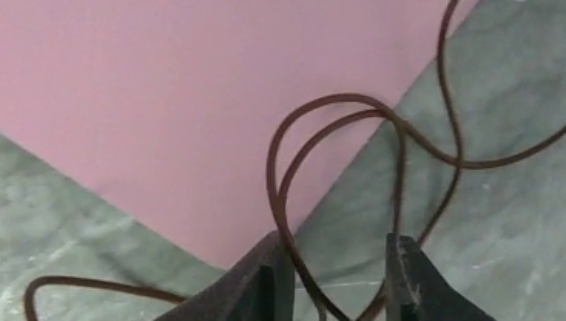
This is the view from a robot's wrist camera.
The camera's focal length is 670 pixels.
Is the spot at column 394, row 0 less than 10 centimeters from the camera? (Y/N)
N.
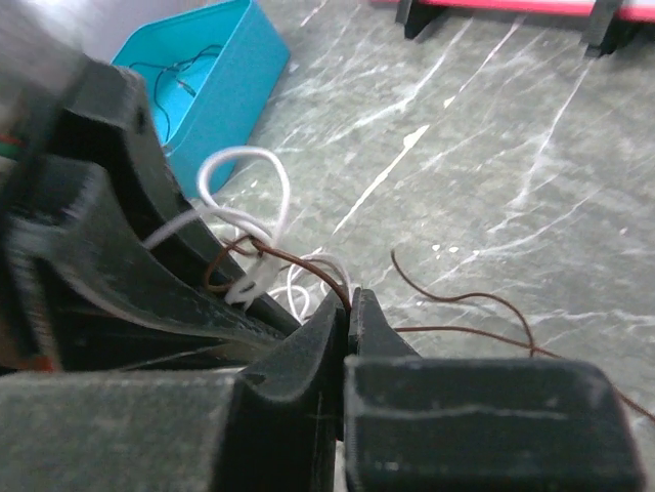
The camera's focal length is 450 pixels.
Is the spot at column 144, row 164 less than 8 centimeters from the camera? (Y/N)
N.
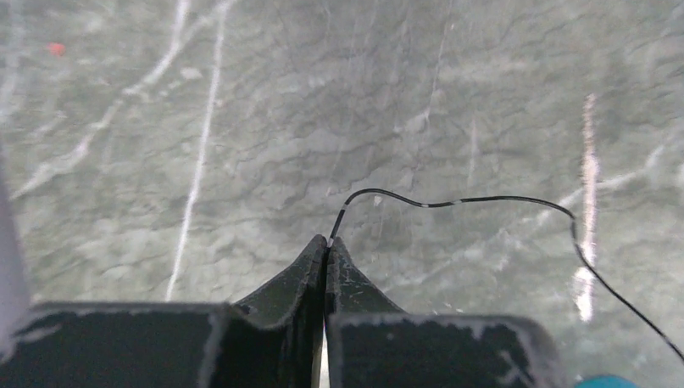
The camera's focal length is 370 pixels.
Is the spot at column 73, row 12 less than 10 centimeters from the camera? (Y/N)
N.
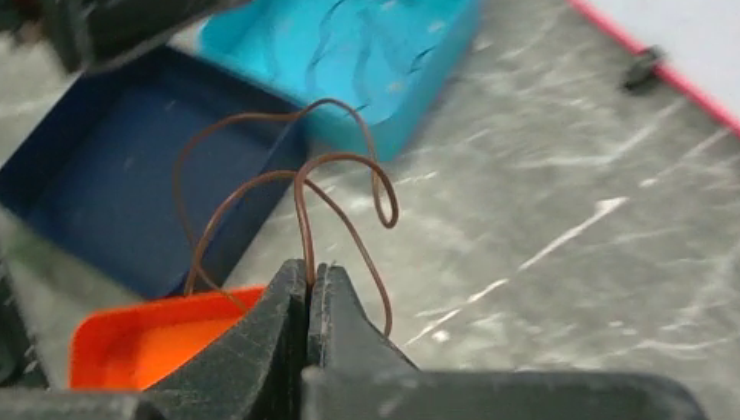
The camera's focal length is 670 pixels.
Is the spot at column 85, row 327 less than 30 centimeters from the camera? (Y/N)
N.
